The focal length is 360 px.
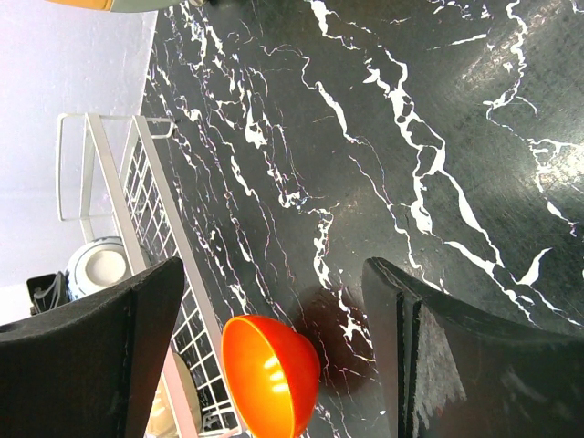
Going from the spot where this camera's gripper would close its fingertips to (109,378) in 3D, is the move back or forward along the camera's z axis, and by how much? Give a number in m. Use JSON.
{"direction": "back", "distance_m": 0.063}

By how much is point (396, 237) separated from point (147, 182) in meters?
0.527

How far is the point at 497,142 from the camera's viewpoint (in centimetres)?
17.6

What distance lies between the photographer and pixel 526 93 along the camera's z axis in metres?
0.164

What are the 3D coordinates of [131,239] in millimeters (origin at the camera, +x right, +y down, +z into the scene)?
(-169, 18, 375)

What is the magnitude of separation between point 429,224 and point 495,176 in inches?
1.83

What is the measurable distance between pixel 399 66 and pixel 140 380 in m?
0.207

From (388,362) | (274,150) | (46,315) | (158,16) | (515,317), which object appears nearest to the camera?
(46,315)

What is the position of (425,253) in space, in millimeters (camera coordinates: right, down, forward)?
(81, 19, 218)

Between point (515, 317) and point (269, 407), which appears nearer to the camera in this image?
point (515, 317)

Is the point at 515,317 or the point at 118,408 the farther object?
the point at 515,317

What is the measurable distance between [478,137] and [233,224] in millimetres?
282

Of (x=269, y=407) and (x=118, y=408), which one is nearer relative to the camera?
(x=118, y=408)

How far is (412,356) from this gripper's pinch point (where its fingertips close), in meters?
0.070

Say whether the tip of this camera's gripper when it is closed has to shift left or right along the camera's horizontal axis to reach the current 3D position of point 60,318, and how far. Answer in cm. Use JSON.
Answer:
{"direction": "left", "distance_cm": 4.4}

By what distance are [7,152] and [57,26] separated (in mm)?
258

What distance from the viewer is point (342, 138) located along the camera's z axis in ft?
0.845

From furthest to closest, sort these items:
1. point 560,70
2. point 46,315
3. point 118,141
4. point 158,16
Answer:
point 118,141 → point 158,16 → point 560,70 → point 46,315

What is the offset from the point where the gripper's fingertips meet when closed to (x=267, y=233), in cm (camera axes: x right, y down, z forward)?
(-1.6, -0.6, 20.5)

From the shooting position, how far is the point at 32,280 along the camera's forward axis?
0.532 metres

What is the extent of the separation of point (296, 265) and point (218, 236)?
6.06 inches

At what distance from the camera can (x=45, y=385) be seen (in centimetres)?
6.3

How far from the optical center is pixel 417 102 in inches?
8.17

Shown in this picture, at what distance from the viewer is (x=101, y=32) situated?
0.496 meters

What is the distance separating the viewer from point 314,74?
0.271m

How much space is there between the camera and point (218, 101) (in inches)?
15.52

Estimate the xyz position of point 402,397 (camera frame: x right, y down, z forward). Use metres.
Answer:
(0.032, 0.051, 0.103)
